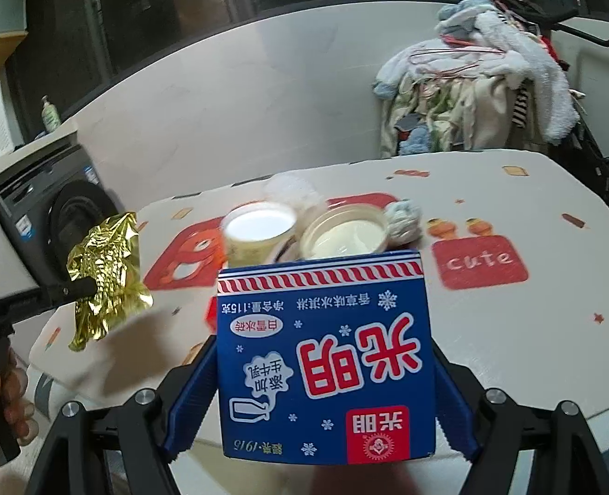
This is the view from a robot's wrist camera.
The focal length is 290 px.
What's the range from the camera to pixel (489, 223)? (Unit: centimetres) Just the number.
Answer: 28.9
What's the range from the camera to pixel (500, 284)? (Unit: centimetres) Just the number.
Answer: 21.6
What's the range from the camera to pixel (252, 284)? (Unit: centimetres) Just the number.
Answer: 11.0
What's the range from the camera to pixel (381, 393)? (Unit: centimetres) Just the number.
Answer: 8.6
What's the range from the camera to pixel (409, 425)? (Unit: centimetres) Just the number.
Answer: 8.0
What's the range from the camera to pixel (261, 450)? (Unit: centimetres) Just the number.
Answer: 8.6
